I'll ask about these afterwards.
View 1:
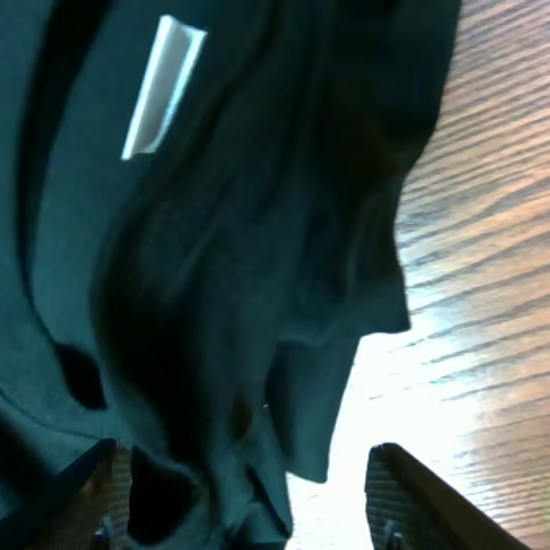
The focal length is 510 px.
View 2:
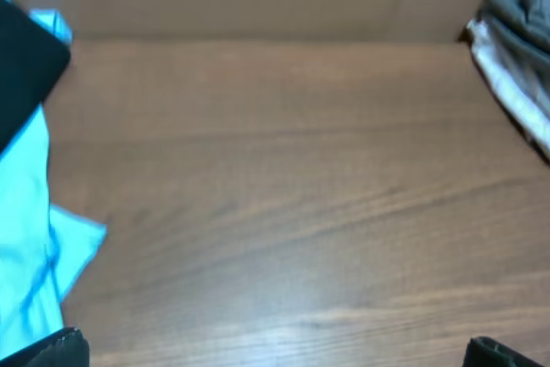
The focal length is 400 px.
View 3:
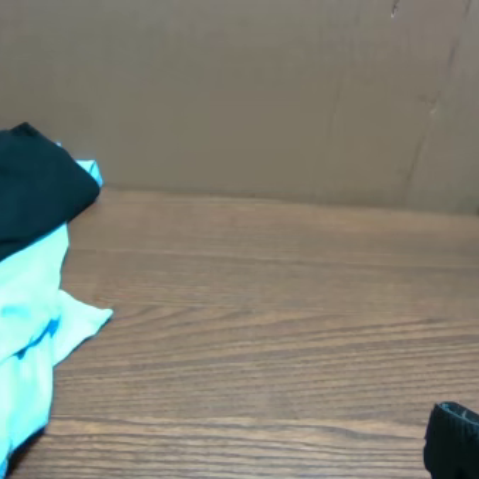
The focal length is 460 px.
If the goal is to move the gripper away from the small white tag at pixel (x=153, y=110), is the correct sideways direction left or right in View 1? right
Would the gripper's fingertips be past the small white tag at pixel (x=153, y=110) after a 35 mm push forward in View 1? No
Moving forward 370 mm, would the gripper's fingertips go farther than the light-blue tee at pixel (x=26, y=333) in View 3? Yes
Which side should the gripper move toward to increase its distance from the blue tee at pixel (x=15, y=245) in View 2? right
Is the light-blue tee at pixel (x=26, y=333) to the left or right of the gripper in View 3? left
